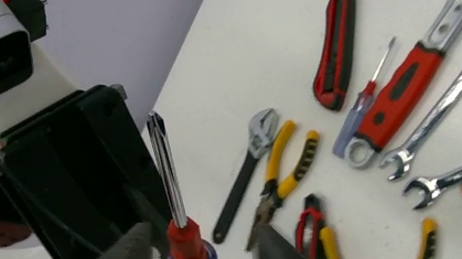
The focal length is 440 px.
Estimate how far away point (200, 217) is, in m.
0.619
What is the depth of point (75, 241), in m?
0.226
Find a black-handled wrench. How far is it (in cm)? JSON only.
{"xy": [265, 121], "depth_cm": 54.2}
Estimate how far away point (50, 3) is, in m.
0.660
